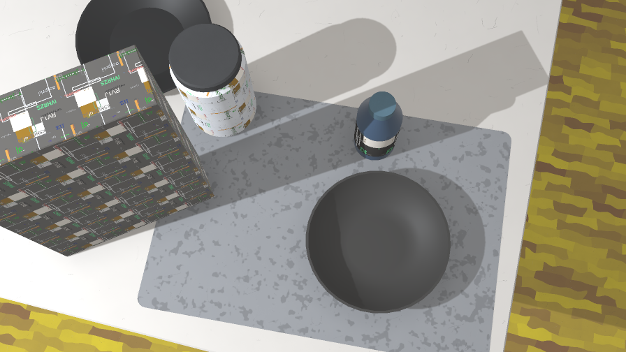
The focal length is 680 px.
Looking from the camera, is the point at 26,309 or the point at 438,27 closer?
the point at 438,27

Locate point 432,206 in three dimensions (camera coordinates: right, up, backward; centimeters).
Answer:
(14.3, -3.6, -80.9)

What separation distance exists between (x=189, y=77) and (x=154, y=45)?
20.6 centimetres

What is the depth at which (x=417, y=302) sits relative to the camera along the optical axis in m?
0.772

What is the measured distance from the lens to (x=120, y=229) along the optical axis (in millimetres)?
816

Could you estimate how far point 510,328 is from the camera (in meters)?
1.440

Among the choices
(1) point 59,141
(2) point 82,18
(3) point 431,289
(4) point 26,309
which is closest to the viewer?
(1) point 59,141

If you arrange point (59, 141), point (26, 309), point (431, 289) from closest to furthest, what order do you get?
point (59, 141), point (431, 289), point (26, 309)

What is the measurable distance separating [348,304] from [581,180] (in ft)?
3.130

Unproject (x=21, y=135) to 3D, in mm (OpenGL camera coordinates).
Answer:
(-237, 33, -550)

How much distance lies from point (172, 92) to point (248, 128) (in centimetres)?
11.3

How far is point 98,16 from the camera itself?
2.975ft

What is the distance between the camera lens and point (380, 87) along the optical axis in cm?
88.8

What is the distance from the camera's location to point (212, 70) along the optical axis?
0.730 metres

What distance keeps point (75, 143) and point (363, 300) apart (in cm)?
38.3

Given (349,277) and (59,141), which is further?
(349,277)

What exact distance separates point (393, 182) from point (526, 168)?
17.5 cm

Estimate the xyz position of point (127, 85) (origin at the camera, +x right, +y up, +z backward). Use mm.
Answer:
(-153, 75, -561)

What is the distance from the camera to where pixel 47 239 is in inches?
29.44

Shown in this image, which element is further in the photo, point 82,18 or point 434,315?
point 82,18

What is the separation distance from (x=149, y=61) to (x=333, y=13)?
255 mm

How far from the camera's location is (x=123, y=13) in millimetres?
918

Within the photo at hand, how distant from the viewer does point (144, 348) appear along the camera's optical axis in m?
1.440
